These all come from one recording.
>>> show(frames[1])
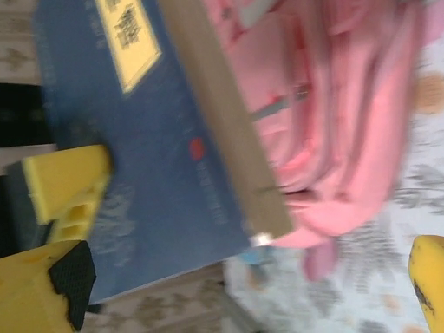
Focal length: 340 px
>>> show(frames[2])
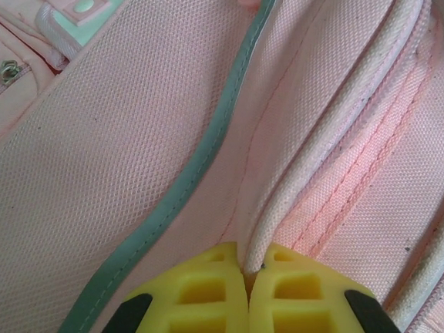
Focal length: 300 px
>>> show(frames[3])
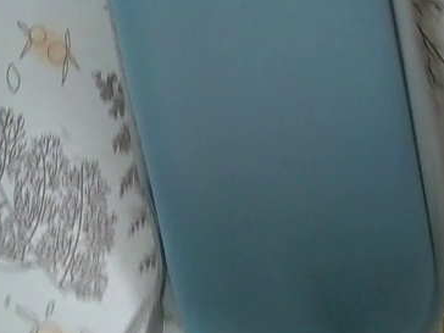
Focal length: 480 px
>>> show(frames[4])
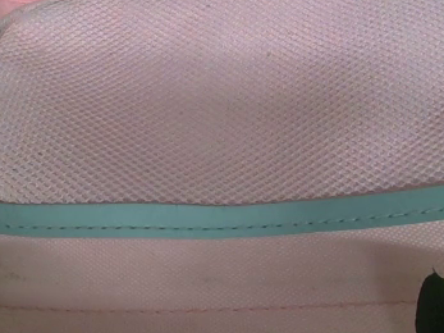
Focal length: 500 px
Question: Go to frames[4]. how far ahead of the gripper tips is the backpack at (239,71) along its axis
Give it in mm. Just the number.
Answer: 82

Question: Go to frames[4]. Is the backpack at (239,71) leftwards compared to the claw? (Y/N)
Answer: N

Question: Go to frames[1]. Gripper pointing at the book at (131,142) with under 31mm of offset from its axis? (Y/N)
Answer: N

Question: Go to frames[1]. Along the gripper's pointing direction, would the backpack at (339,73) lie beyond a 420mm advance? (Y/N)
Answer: N

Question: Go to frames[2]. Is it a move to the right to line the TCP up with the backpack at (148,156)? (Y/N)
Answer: N

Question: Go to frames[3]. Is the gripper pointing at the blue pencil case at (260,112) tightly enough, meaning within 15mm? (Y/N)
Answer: N

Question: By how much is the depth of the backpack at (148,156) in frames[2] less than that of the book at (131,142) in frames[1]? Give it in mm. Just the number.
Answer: 31

